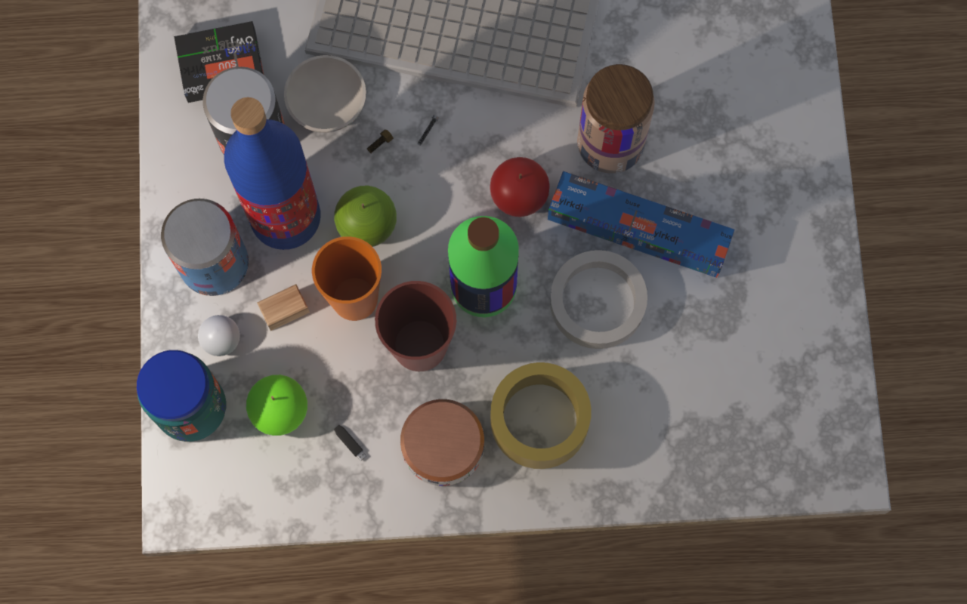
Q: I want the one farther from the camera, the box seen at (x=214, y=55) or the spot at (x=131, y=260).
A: the spot at (x=131, y=260)
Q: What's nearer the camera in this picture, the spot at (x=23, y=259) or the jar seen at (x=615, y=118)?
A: the jar seen at (x=615, y=118)
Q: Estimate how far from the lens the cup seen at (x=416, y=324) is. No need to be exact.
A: 1.8 metres
